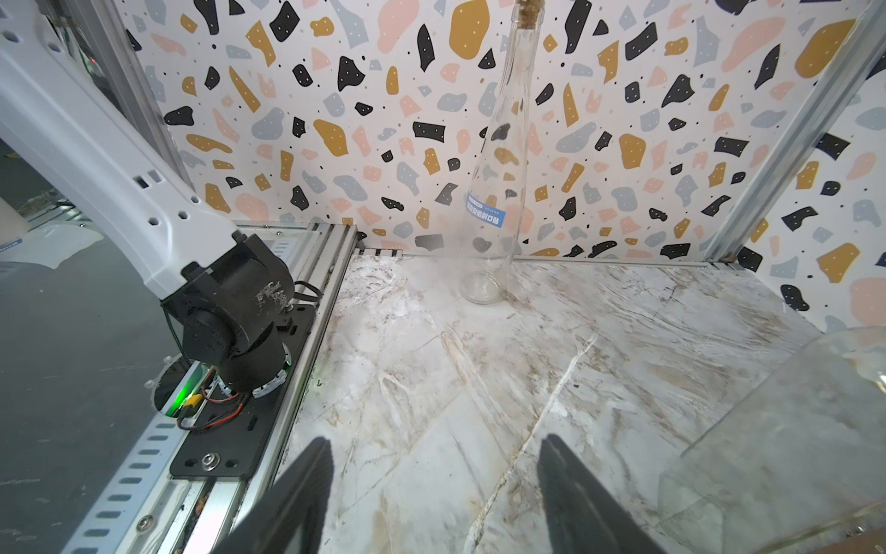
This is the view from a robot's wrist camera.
gripper tip distance to the blue label seen at [484, 212] ... 30cm.
